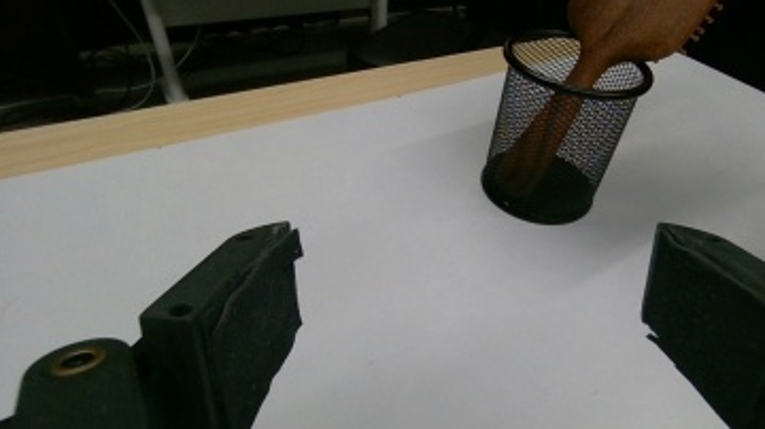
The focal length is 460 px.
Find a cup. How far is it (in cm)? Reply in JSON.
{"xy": [559, 122], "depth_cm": 26.4}
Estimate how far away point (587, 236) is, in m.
0.312
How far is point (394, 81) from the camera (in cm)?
47.4
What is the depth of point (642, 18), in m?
0.273
